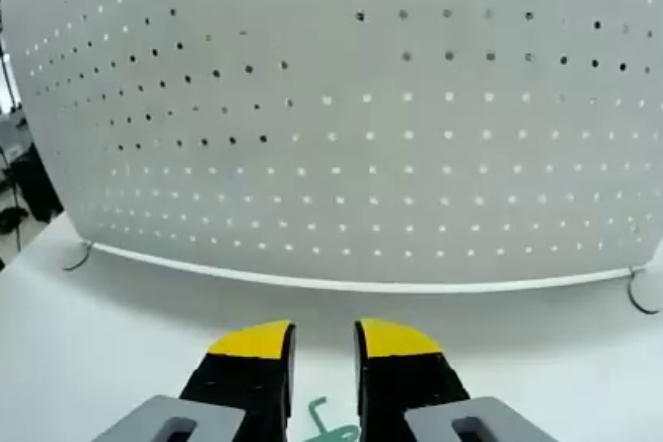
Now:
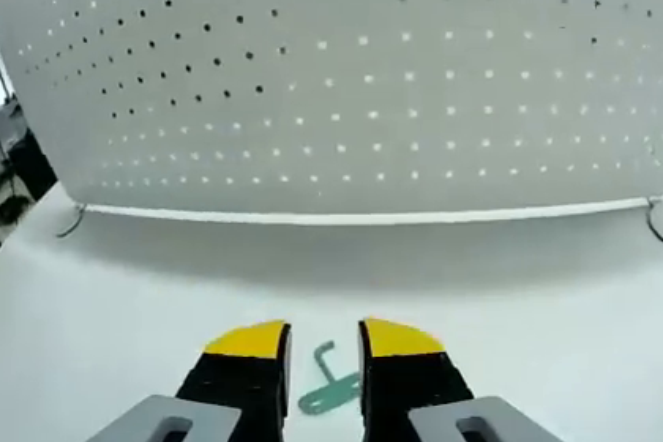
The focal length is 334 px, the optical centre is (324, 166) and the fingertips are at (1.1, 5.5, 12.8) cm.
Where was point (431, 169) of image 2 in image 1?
[425, 223]
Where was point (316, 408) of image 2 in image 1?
out of view
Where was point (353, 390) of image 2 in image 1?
[342, 440]
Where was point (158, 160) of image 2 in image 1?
[161, 195]
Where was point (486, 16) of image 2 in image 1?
[486, 79]
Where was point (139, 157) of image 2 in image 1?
[142, 190]
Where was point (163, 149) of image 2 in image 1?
[166, 185]
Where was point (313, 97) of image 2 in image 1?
[315, 148]
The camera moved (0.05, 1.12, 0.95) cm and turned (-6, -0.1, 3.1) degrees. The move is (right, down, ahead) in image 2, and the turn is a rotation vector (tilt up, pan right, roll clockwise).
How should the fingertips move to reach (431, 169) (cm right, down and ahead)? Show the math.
Same point in image 1: (425, 223)
Lens distortion: too large to triangulate
Depth by eye ≈ 23.6 cm
Right of the camera ≈ 7.9 cm
Down from the camera ≈ 0.2 cm
From the fingertips = (right, down, depth) − fingertips = (7.9, 0.2, 23.6) − (1.1, 5.5, 12.8) = (6.8, -5.3, 10.8) cm
Between the fingers? no
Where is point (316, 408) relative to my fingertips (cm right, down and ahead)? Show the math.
Same point in image 1: out of view, so can't triangulate
Depth by eye ≈ 15.1 cm
Right of the camera ≈ -0.4 cm
Down from the camera ≈ 13.5 cm
From the fingertips = (right, down, depth) − fingertips = (-0.4, 13.5, 15.1) − (1.1, 5.5, 12.8) = (-1.5, 8.0, 2.3) cm
Between the fingers? no
